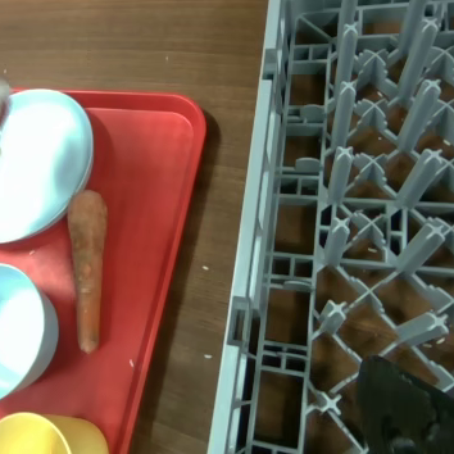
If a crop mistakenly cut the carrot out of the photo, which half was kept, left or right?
Right
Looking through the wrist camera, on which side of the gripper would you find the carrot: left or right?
Left
